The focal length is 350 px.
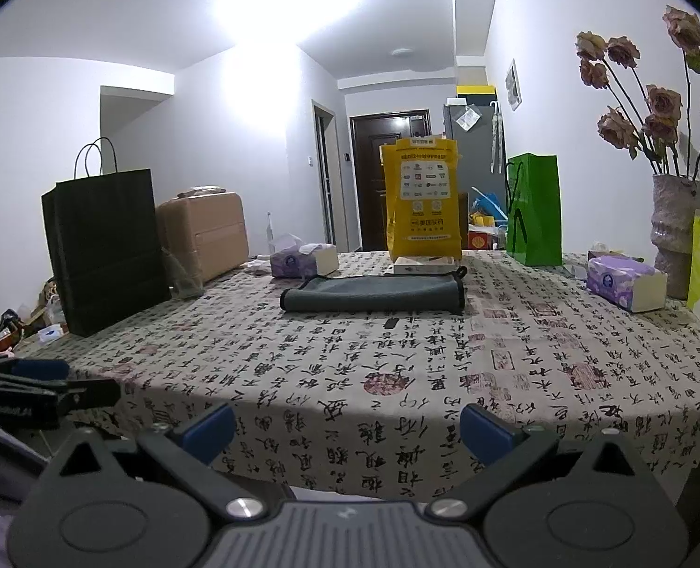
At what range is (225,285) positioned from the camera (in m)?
0.815

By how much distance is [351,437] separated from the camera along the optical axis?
0.282m

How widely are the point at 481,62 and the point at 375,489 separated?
13.916ft

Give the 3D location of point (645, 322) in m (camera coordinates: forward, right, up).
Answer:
(0.374, 0.438, -0.040)

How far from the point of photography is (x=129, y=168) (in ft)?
11.465

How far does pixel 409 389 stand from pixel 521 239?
2.033ft

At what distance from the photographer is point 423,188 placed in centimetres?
77.5

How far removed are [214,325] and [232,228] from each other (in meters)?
0.502

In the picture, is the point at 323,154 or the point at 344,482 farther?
the point at 323,154

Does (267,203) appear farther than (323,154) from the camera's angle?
No

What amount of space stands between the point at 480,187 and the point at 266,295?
9.634 ft

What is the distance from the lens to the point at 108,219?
0.590 m

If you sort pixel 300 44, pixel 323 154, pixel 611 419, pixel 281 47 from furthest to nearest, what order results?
pixel 323 154 > pixel 300 44 > pixel 281 47 > pixel 611 419

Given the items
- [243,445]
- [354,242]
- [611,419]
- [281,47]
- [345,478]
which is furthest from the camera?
[354,242]

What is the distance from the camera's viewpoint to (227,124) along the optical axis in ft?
10.123

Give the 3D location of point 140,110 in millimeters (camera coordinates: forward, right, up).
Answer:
(3259, -2485, 2184)

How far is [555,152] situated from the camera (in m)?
1.483

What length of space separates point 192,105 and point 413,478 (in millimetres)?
3960

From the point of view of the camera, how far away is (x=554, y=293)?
20.96 inches

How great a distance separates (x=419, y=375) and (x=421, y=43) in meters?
4.123

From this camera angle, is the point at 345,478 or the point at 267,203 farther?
the point at 267,203

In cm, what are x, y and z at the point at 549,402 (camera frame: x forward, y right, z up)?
(25.5, 17.5, -9.9)

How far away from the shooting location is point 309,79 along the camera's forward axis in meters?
3.499
